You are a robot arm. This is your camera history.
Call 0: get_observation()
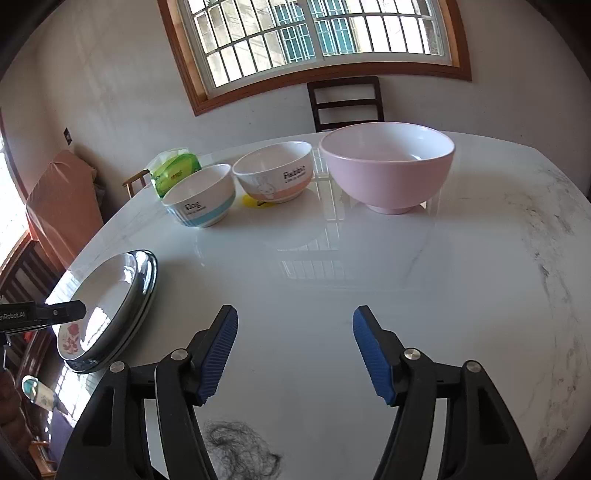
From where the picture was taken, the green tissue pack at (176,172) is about 47.4 centimetres away.
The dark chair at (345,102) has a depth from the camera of 87.9 centimetres.
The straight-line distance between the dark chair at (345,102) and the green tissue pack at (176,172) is 83.4 centimetres.
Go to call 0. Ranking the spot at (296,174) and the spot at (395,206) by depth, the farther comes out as the spot at (296,174).
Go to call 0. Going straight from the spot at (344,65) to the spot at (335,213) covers 96.6 centimetres.
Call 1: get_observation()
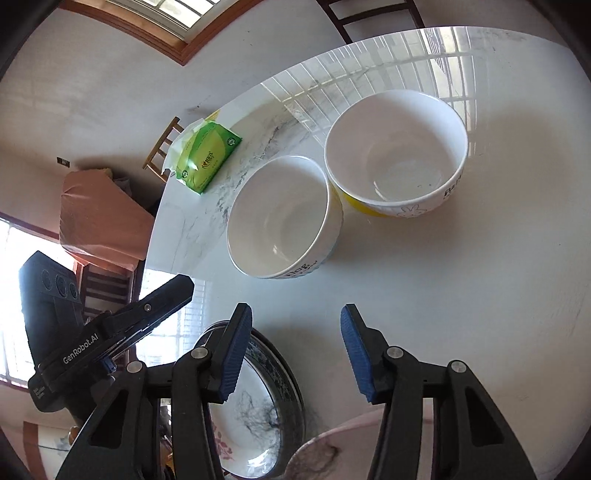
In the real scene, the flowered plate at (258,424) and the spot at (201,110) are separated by 141.0 centimetres, point to point.
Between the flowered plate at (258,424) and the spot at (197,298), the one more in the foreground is the flowered plate at (258,424).
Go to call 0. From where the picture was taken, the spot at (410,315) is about 14.9 centimetres away.
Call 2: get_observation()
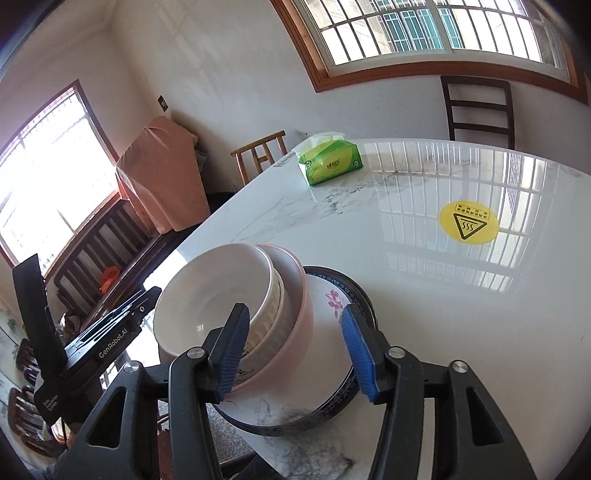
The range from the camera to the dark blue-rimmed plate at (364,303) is 21.0 centimetres.
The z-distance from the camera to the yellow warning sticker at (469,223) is 24.8 centimetres.
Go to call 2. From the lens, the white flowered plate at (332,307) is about 22.3 centimetres away.
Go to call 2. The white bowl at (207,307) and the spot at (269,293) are 9.2 centimetres apart.
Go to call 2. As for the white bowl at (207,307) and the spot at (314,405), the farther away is the white bowl at (207,307).
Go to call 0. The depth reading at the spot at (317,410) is 11.7 centimetres.
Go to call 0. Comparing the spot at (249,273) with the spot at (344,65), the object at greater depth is the spot at (344,65).
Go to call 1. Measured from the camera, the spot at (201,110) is 105.5 centimetres away.
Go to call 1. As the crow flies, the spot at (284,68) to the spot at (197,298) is 101.7 centimetres.
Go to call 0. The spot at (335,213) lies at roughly 26.1 centimetres from the camera.
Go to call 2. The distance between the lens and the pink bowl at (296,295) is 16.4 centimetres.
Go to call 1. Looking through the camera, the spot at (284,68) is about 78.9 centimetres away.
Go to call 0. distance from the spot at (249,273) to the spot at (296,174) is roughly 12.9 centimetres
